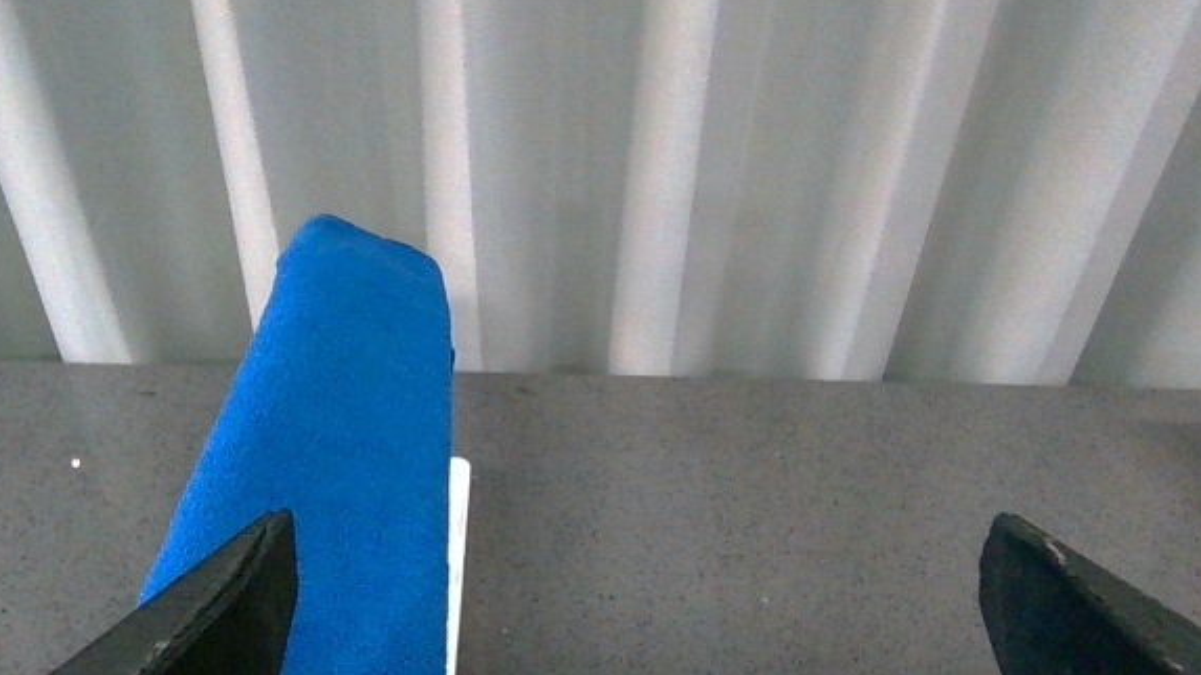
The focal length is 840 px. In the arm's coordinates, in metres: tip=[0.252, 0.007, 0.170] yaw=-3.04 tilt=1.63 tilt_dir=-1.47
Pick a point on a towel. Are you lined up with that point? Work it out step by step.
Towel: at (334, 426)
Where the gripper would land if lowered straight down: below the image
Error right in the image ≈ -0.093 m
Error up in the image ≈ 0.205 m
Image right, in the arm's axes = (cos(yaw), sin(yaw)) = (cos(-3.04), sin(-3.04)) = (-0.995, -0.101)
Image up, in the arm's axes = (-sin(yaw), cos(yaw)) = (0.101, -0.995)
Move = error right × image right + error up × image up = -0.093 × (-0.995, -0.101) + 0.205 × (0.101, -0.995) = (0.113, -0.195) m
Target = tip + move = (0.252, 0.007) + (0.113, -0.195) = (0.365, -0.188) m
Distance to move = √(0.113² + (-0.195)²) = 0.225 m
Lined up (within 0.02 m)? 0.225 ≥ 0.02, so no
